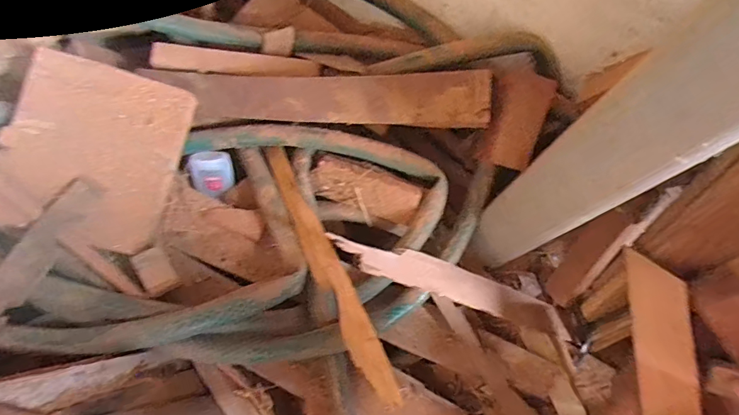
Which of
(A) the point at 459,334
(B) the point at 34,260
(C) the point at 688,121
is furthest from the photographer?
(A) the point at 459,334

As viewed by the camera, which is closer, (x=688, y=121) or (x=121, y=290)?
(x=688, y=121)

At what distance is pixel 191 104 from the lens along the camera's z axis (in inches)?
15.37

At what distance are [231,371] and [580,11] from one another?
39.8 centimetres

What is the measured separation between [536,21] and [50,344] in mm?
448

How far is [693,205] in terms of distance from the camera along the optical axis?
1.131 ft

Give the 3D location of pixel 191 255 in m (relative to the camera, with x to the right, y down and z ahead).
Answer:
(-0.153, 0.041, 0.393)

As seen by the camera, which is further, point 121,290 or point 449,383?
point 449,383

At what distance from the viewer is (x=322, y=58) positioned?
0.419 meters

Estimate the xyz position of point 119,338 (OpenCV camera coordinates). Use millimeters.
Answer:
(-181, 95, 332)

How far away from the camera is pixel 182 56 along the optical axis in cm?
40.6

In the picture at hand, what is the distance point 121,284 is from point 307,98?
20.9 cm

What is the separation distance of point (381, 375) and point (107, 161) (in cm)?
27.0

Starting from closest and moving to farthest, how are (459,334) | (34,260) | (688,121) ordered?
(688,121) < (34,260) < (459,334)

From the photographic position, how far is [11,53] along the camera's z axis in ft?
1.357

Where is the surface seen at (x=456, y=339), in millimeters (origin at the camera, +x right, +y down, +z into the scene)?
(79, 121, 416)

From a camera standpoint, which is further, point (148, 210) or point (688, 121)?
point (148, 210)

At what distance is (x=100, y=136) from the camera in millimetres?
364

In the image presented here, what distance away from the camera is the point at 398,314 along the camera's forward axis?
0.396m

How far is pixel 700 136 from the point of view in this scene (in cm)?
20.0

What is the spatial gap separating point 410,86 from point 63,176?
28.0cm

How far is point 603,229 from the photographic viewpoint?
0.465 metres

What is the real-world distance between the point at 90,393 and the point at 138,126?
202 mm
